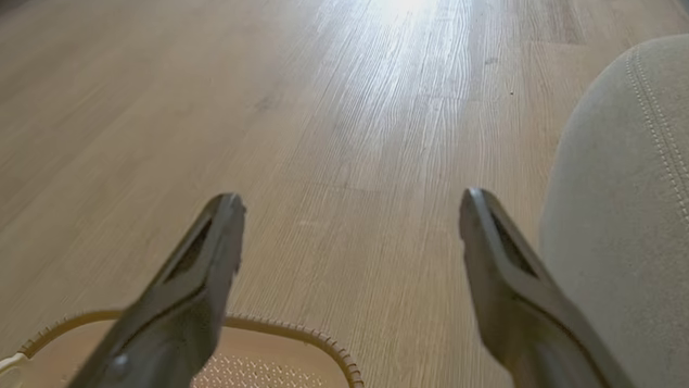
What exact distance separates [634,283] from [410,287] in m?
0.36

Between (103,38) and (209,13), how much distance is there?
26.1 cm

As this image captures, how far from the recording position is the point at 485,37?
1.17 metres

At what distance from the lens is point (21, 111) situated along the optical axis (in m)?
1.00

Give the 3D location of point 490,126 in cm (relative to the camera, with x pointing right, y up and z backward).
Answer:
(25.4, 11.6, -92.2)

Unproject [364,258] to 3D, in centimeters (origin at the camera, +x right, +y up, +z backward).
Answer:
(2.6, -8.2, -71.2)

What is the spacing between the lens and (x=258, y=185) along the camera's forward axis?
82.3cm

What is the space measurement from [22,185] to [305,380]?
25.24 inches

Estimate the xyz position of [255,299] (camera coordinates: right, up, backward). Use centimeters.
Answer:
(-10.7, -12.5, -67.0)

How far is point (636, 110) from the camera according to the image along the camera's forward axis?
39.5cm

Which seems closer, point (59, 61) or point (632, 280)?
point (632, 280)

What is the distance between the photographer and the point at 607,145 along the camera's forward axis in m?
0.42

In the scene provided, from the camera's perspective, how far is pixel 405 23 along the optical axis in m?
1.24

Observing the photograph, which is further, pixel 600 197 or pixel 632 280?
pixel 600 197

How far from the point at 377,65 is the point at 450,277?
0.55 meters

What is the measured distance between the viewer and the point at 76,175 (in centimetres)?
85.5

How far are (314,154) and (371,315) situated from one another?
1.024 feet

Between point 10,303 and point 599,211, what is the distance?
672 mm

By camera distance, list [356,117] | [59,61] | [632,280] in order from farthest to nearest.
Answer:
[59,61] → [356,117] → [632,280]

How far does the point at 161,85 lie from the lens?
1.06 metres

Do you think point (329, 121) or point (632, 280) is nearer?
point (632, 280)

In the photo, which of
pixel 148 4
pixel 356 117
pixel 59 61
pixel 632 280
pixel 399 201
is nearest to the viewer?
pixel 632 280

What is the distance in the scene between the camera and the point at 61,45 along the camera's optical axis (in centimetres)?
121.4
